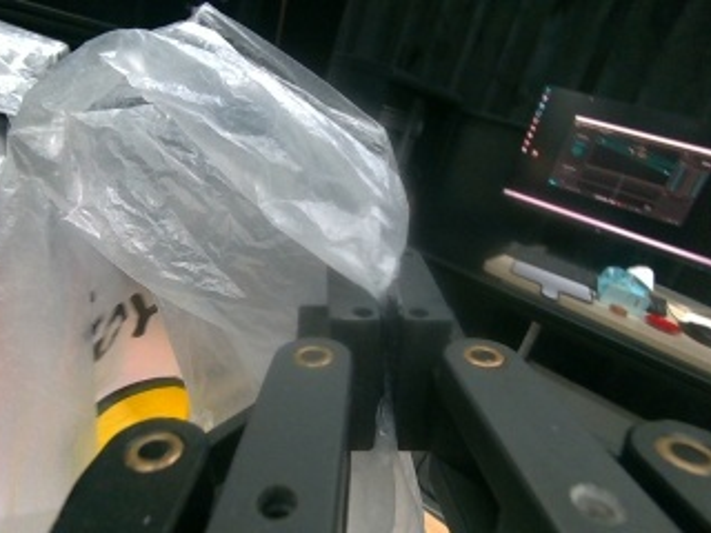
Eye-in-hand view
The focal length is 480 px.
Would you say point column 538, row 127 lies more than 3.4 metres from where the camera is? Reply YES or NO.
NO
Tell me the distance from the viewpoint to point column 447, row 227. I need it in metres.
about 2.02 metres
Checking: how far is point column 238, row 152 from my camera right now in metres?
about 0.11 metres
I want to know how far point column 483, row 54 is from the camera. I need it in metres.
about 1.95 metres
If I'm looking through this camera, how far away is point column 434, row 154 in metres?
about 2.05 metres
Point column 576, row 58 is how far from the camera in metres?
about 1.79 metres
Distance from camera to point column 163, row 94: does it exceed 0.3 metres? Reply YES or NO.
NO
